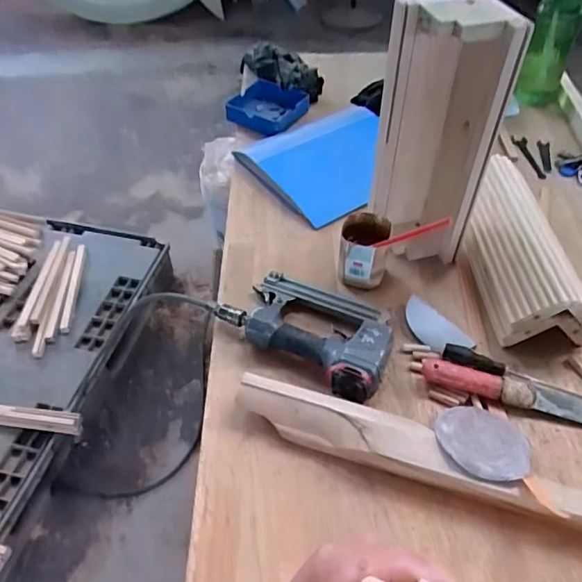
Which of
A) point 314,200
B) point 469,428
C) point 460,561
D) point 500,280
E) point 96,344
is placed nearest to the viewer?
point 460,561

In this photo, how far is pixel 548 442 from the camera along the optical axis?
2.055 ft

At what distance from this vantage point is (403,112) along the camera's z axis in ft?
2.427

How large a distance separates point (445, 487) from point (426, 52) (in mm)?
548

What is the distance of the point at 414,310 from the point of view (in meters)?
0.740

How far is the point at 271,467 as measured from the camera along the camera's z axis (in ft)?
1.978

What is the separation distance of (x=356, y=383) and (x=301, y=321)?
6.28 inches

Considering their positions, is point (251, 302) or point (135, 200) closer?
point (251, 302)

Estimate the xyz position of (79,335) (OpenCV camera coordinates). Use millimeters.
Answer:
(-623, 132, 1485)

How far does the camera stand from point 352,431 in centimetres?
59.6

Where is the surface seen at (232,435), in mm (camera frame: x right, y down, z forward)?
(-73, 180, 631)

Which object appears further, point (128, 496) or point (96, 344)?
point (96, 344)

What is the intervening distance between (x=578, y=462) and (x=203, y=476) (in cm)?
45.3

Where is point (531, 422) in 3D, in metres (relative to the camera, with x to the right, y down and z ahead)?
(0.306, 0.167, 0.641)

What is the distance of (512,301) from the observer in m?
0.699

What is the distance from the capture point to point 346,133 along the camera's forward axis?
3.471 feet

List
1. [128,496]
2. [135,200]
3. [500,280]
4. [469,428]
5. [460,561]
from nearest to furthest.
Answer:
[460,561]
[469,428]
[500,280]
[128,496]
[135,200]

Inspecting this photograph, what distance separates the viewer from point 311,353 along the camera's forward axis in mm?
687

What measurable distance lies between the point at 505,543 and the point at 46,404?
1.197 meters

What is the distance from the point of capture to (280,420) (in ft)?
2.039

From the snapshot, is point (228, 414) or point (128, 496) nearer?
point (228, 414)

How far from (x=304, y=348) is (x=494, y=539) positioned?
1.026 ft

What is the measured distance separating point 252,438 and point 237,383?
7.7cm
